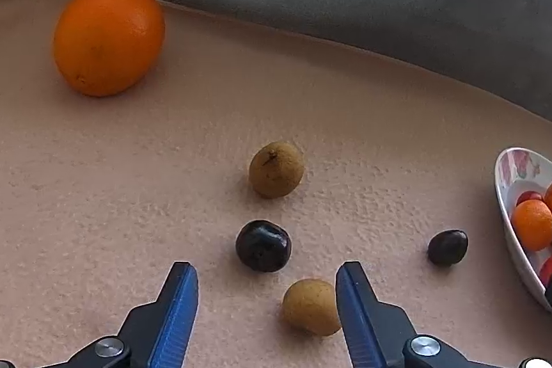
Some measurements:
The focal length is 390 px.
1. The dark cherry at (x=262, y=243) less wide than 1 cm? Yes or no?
No.
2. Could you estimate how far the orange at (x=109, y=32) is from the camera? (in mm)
From the viewpoint of this photo, the orange at (x=109, y=32) is 188 mm away.
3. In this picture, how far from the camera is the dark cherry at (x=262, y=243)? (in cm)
The estimated depth of the dark cherry at (x=262, y=243) from the camera is 16.8 cm.
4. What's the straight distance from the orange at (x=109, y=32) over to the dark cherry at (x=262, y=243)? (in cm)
The estimated distance from the dark cherry at (x=262, y=243) to the orange at (x=109, y=32) is 13.4 cm.
